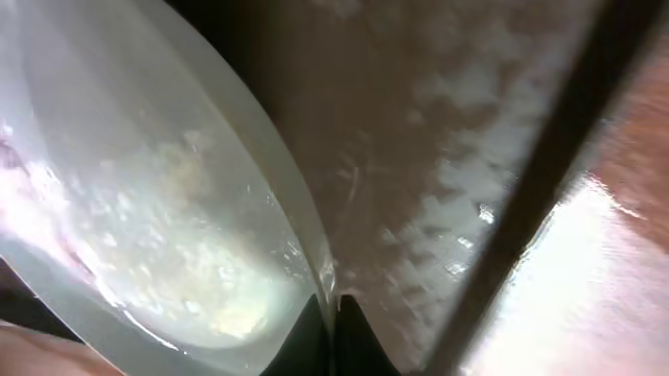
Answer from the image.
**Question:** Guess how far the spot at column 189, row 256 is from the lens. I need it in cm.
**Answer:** about 12.1 cm

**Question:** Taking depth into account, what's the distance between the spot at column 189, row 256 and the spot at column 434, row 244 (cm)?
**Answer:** about 10.7 cm

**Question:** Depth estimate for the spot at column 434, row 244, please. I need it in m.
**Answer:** about 0.161 m

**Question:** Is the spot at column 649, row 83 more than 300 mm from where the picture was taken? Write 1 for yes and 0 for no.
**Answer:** 0

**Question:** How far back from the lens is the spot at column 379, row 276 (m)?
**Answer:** about 0.172 m

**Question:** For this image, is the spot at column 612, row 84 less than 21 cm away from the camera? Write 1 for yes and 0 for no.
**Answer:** 1

